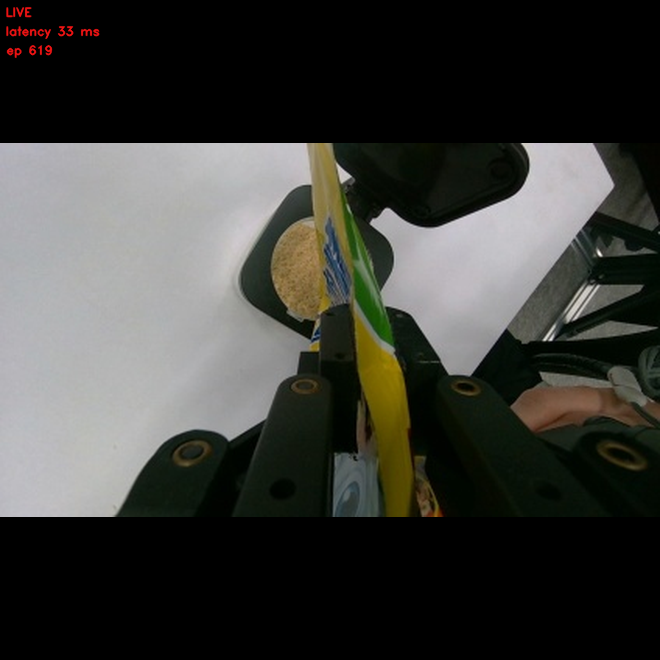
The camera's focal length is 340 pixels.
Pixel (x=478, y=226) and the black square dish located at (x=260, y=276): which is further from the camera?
Pixel (x=478, y=226).
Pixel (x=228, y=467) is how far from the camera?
6.3 cm.
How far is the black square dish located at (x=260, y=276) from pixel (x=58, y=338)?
15.2 cm.
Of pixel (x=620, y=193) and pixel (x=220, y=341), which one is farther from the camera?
Pixel (x=620, y=193).
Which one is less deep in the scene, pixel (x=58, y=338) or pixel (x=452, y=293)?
Pixel (x=58, y=338).
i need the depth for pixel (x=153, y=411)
24.4 cm.
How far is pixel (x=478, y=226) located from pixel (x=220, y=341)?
25.3 cm.
